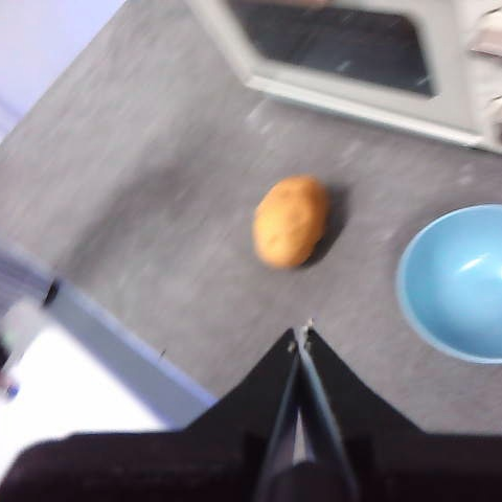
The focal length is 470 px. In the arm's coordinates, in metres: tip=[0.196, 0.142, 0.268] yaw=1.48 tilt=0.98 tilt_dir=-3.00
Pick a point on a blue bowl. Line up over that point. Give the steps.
Blue bowl: at (493, 277)
Spot straight below the gripper: (412, 472)
Gap right in the picture ≈ 0.082 m
Gap up in the picture ≈ 0.139 m
Picture right, in the arm's axes = (cos(yaw), sin(yaw)) = (cos(1.48), sin(1.48)) = (0.091, 0.996)
Picture up, in the arm's axes = (-sin(yaw), cos(yaw)) = (-0.996, 0.091)
Move = gap right × picture right + gap up × picture up = 0.082 × (0.091, 0.996) + 0.139 × (-0.996, 0.091) = (-0.131, 0.094) m
New position = tip + move = (0.196, 0.142) + (-0.131, 0.094) = (0.065, 0.236) m
Distance to move = √((-0.131)² + 0.094²) = 0.161 m
Lined up before the move (within 0.02 m)? 0.161 ≥ 0.02, so no
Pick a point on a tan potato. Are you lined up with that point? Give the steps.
Tan potato: at (290, 214)
Spot straight below the gripper: (412, 472)
Gap right in the picture ≈ -0.078 m
Gap up in the picture ≈ 0.207 m
Picture right, in the arm's axes = (cos(yaw), sin(yaw)) = (cos(1.48), sin(1.48)) = (0.091, 0.996)
Picture up, in the arm's axes = (-sin(yaw), cos(yaw)) = (-0.996, 0.091)
Move = gap right × picture right + gap up × picture up = -0.078 × (0.091, 0.996) + 0.207 × (-0.996, 0.091) = (-0.213, -0.059) m
New position = tip + move = (0.196, 0.142) + (-0.213, -0.059) = (-0.017, 0.083) m
Distance to move = √((-0.213)² + (-0.059)²) = 0.221 m
Lined up (within 0.02 m)? 0.221 ≥ 0.02, so no
